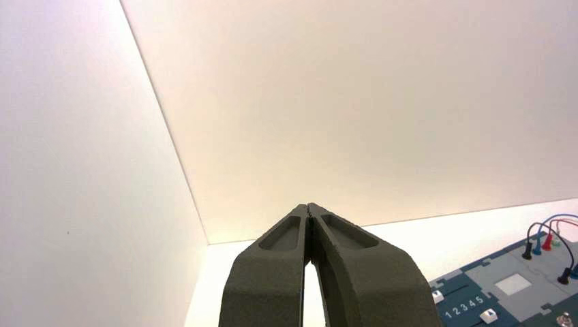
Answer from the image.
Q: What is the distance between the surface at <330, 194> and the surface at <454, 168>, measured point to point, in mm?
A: It's about 288 mm.
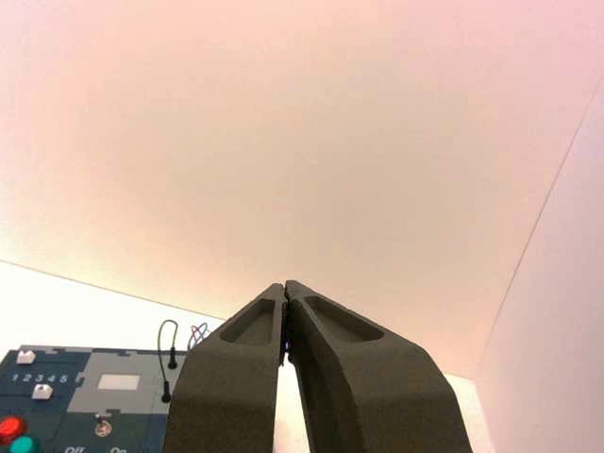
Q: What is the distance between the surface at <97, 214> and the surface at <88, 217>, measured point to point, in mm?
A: It's about 24 mm.
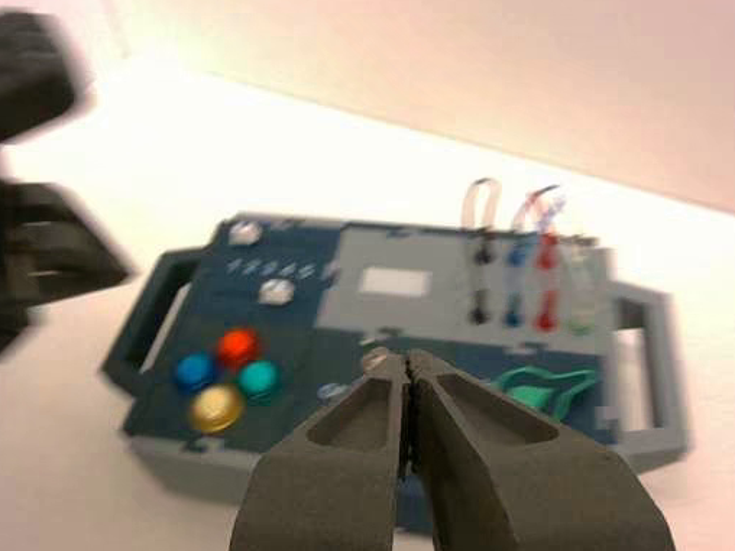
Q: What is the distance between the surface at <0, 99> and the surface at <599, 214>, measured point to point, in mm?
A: It's about 509 mm.
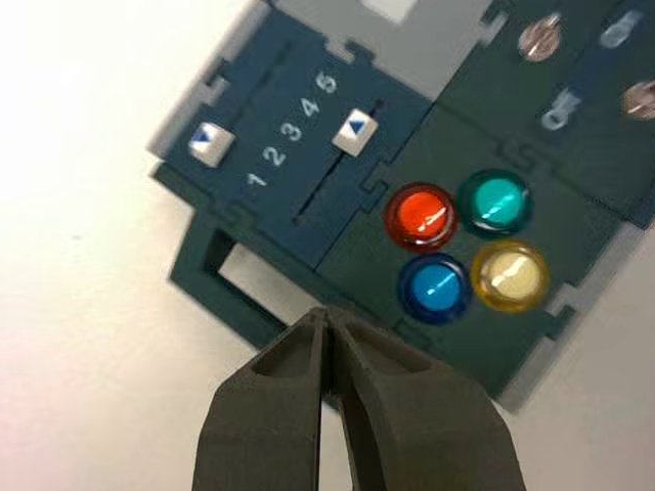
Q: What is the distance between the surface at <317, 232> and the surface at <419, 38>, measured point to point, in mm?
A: It's about 109 mm.
